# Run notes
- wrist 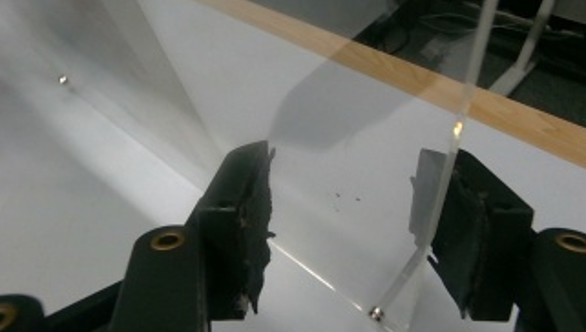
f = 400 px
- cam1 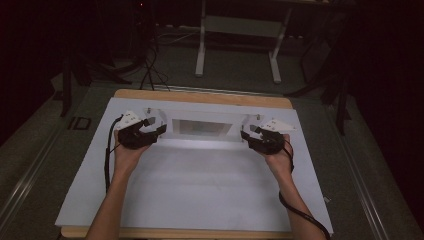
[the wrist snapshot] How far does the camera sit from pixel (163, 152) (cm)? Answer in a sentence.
That's 27.9 centimeters.
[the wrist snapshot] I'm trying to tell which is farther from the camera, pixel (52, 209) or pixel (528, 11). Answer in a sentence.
I'd go with pixel (528, 11).
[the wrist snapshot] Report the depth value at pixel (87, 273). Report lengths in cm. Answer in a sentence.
It's 22.0 centimeters away.
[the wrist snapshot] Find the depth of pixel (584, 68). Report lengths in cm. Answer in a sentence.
It's 154.6 centimeters away.
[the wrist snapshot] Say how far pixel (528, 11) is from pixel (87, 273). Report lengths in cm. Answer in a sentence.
I get 208.4 centimeters.
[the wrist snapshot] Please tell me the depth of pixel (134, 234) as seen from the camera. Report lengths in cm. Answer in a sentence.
The camera is 23.9 centimeters from pixel (134, 234).
